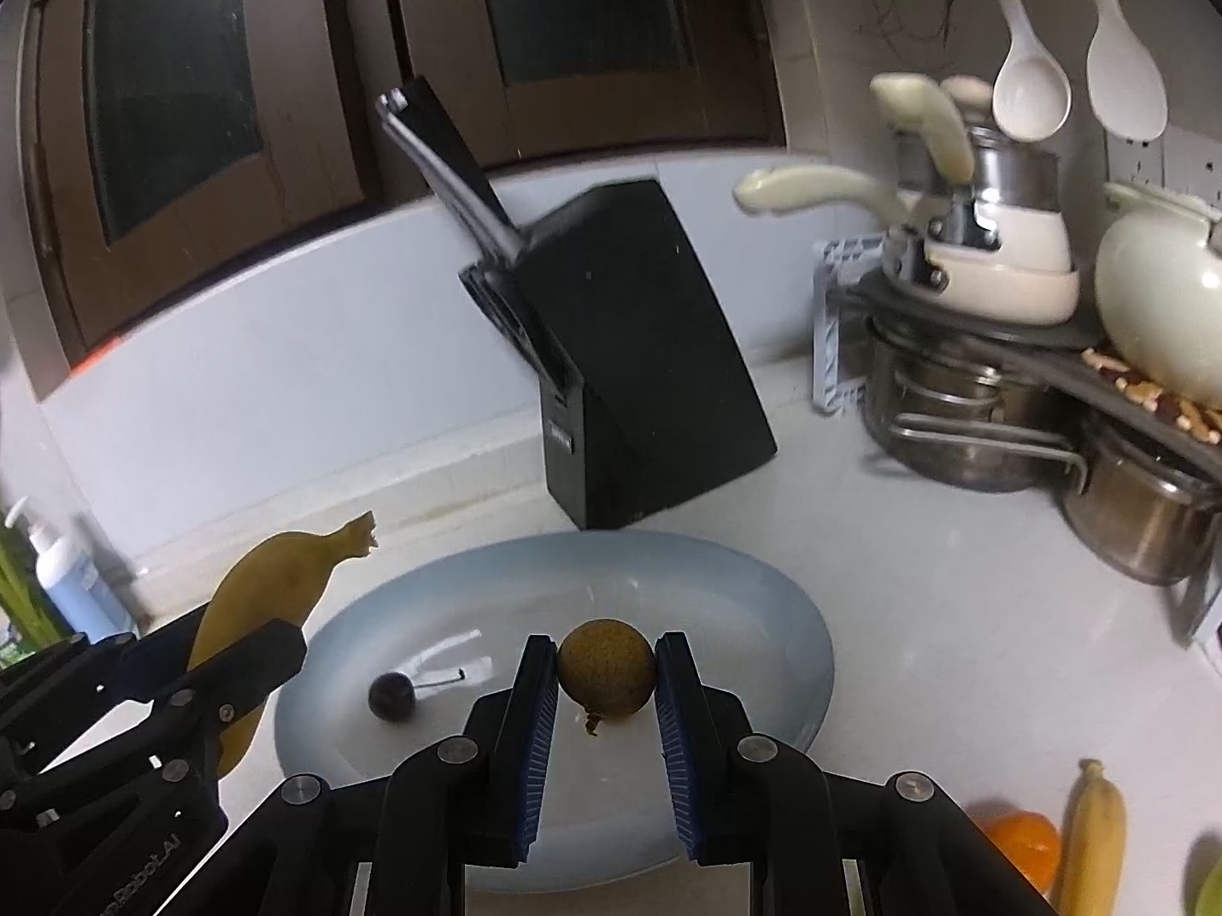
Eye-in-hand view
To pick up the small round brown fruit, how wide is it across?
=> About 2.1 cm.
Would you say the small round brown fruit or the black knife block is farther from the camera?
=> The black knife block.
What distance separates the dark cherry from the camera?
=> About 25.4 cm.
